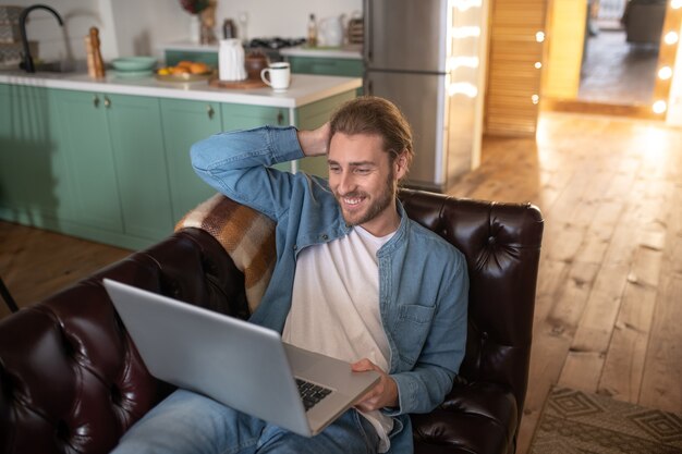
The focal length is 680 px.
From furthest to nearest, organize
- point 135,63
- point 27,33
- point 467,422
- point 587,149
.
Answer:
point 587,149, point 27,33, point 135,63, point 467,422

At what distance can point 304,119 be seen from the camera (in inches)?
123

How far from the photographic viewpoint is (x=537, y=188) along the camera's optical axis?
4.67 m

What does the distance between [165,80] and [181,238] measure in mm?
2055

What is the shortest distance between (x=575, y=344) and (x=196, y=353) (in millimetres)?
2003

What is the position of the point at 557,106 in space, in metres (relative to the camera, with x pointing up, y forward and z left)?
(1.26, 7.03, -2.25)

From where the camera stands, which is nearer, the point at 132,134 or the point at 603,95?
the point at 132,134

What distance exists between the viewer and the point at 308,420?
1159mm

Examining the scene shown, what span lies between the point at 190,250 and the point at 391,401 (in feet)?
2.00

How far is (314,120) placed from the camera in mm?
3221

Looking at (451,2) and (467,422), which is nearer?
(467,422)

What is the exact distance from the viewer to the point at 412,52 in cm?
438

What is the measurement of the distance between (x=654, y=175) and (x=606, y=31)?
30.9ft

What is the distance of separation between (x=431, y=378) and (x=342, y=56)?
3.55 m

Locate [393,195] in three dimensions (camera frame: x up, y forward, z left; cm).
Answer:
(8, 165, -13)

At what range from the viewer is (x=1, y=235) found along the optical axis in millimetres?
3990

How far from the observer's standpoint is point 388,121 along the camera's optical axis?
1.60m

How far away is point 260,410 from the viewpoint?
121 centimetres

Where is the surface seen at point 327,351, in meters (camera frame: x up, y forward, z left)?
(-0.29, 1.56, 0.03)

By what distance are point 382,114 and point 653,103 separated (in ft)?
19.2

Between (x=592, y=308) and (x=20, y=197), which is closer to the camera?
(x=592, y=308)

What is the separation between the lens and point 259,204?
70.3 inches

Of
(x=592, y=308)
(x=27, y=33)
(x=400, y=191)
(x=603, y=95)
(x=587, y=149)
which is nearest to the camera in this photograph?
(x=400, y=191)
